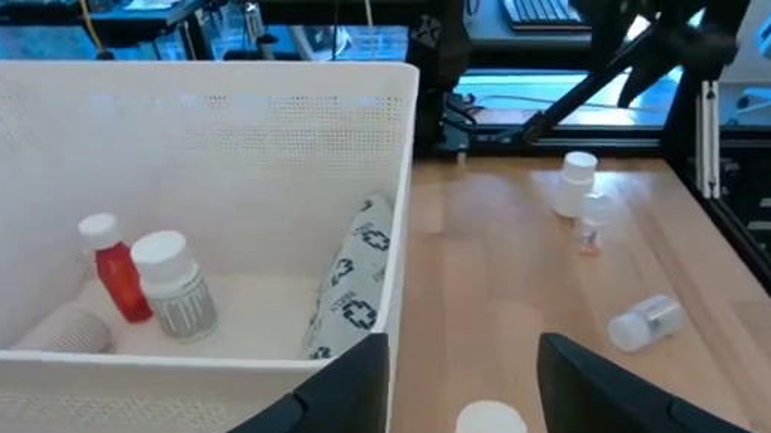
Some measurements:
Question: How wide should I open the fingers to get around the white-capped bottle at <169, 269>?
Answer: Best guess: 1.8 inches.

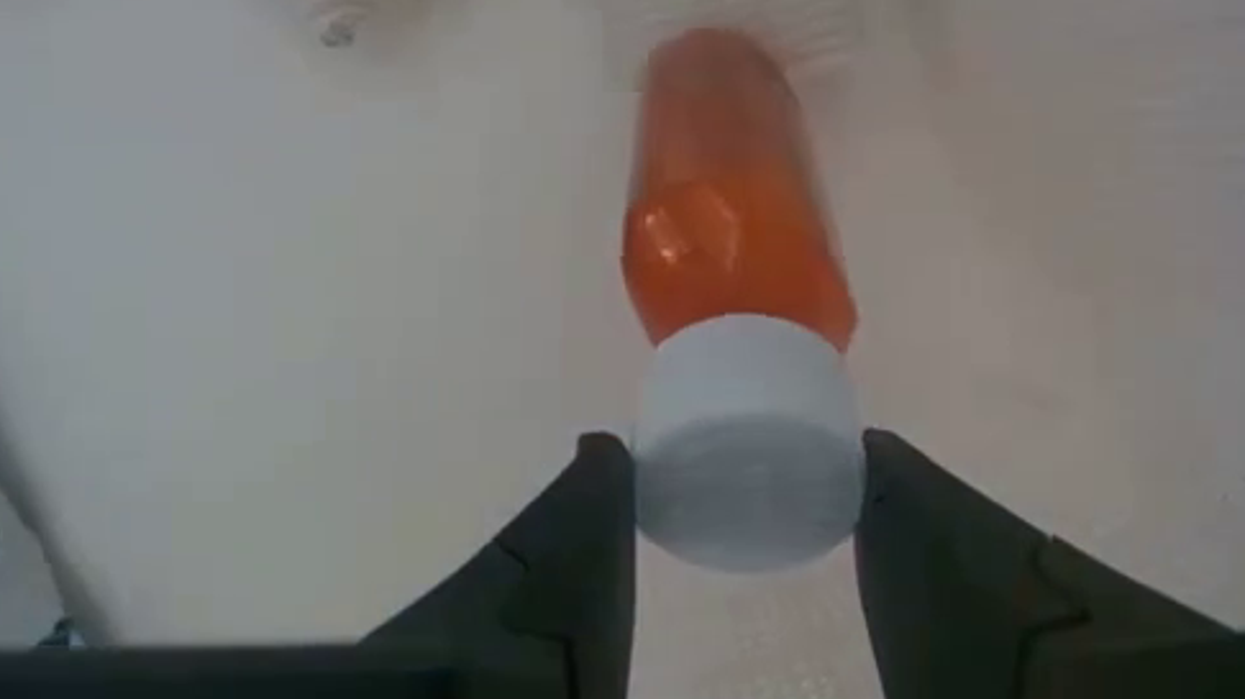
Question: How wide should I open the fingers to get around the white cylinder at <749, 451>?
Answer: Best guess: 1.0 inches.

